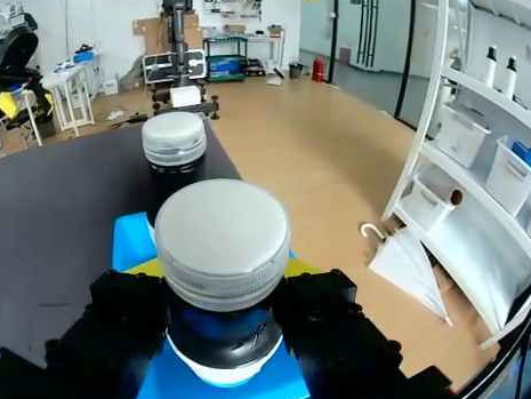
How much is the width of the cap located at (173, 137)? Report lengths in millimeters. approx. 38 millimeters
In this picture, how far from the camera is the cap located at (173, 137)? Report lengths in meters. approx. 0.14 meters
